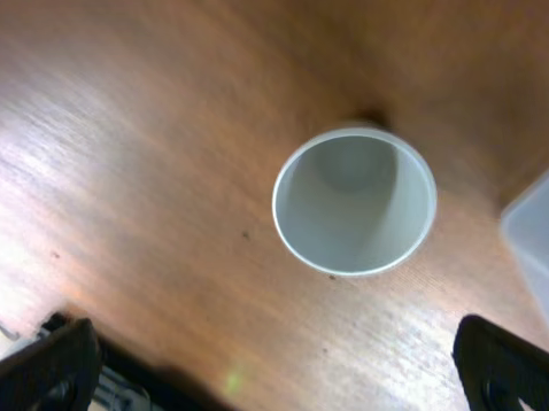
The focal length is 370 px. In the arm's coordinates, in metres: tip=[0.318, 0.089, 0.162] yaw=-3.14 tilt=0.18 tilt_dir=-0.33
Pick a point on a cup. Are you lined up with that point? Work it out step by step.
Cup: pixel (355, 185)
Spot straight below the gripper: (323, 160)
Error right in the picture: about 0.022 m
Error up in the picture: about -0.016 m
Picture right, in the arm's axes = (cos(yaw), sin(yaw)) = (cos(-3.14), sin(-3.14)) = (-1.000, -0.002)
Picture up, in the arm's axes = (-sin(yaw), cos(yaw)) = (0.002, -1.000)
Move = error right * picture right + error up * picture up = 0.022 * (-1.000, -0.002) + (-0.016) * (0.002, -1.000) = (-0.022, 0.016) m
New position = tip + move = (0.318, 0.089) + (-0.022, 0.016) = (0.296, 0.105) m
Length of the move = sqrt((-0.022)^2 + 0.016^2) = 0.027 m
Lined up (within 0.02 m)? 0.027 >= 0.02, so no
